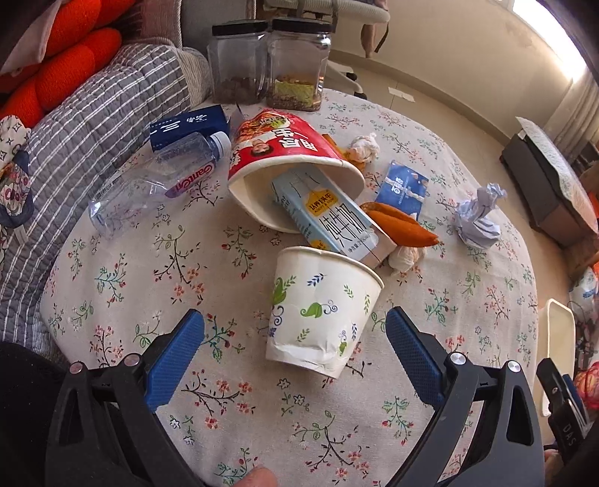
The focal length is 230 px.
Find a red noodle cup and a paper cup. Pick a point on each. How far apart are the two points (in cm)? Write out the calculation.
Red noodle cup: at (273, 141), depth ≈ 16.3 cm
Paper cup: at (325, 295), depth ≈ 14.7 cm
Difference in the image plane ≈ 11.8 cm
Depth difference = 16.3 − 14.7 = 1.6 cm
Straight-line distance = √(difference in the image plane² + depth difference²) = √(11.8² + 1.6²) = 11.9 cm
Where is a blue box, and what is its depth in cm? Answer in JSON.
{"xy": [206, 120], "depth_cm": 24.8}
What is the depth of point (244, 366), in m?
0.16
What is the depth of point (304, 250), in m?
0.16
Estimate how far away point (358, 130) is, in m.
0.32
